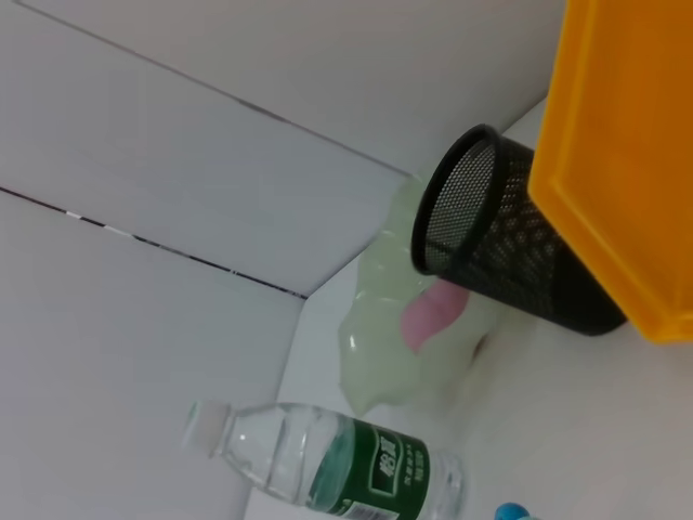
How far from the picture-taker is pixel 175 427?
882 millimetres

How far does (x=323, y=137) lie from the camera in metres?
0.633

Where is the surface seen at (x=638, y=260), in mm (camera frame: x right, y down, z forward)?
(99, 0, 230)

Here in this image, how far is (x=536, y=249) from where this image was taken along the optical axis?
0.317 meters

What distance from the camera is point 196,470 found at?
0.876 meters

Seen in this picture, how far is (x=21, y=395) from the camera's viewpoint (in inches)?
32.28

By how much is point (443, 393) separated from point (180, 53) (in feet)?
1.182

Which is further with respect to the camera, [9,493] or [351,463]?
[9,493]

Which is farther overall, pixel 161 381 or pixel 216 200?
pixel 161 381

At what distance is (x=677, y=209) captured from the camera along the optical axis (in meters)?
0.240

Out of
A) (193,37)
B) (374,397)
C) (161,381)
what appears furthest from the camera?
(161,381)

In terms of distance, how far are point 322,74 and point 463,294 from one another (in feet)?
0.754

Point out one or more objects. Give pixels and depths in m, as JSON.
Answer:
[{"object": "bottle", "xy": [324, 460], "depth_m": 0.394}, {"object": "pink peach", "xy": [433, 315], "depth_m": 0.451}, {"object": "pale green fruit plate", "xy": [384, 324], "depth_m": 0.572}, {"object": "pen holder", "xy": [497, 250], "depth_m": 0.314}]

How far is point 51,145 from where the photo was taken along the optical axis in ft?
2.467

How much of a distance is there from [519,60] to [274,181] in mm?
318

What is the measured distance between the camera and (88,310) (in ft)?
2.889

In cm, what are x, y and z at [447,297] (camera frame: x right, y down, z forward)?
(6.5, 2.5, 45.4)

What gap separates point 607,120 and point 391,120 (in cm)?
36.3
